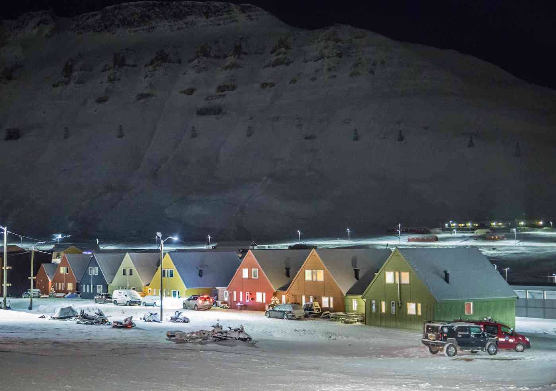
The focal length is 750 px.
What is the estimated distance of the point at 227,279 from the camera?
72.4m

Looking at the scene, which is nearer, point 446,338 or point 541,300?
point 446,338

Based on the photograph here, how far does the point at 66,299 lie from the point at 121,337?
41.0m

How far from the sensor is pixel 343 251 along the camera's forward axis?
198 ft

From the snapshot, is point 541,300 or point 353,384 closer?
point 353,384

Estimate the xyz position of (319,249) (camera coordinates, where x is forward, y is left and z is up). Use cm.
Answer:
(6044, -340, -438)

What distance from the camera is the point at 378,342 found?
40.6 m

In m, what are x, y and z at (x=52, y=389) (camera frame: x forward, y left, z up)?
(23.86, 7.22, -6.22)

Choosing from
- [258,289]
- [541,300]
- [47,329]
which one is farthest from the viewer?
[258,289]

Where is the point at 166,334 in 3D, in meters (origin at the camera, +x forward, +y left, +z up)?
(42.16, 6.33, -7.89)

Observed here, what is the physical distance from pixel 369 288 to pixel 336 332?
249 inches

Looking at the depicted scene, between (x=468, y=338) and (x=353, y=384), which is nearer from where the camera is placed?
(x=353, y=384)

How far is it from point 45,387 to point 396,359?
52.6 feet

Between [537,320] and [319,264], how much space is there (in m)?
16.8

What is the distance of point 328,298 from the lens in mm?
57906

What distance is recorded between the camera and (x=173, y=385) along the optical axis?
25141 mm

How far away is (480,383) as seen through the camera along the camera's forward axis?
2695 cm

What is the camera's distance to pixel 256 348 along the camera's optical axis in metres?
37.2

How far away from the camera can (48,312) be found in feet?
200

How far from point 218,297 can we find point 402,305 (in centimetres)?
2530

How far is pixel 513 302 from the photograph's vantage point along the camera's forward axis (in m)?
49.8

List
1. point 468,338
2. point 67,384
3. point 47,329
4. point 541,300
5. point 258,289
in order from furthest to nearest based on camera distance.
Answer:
1. point 258,289
2. point 541,300
3. point 47,329
4. point 468,338
5. point 67,384

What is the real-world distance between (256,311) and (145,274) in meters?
19.1
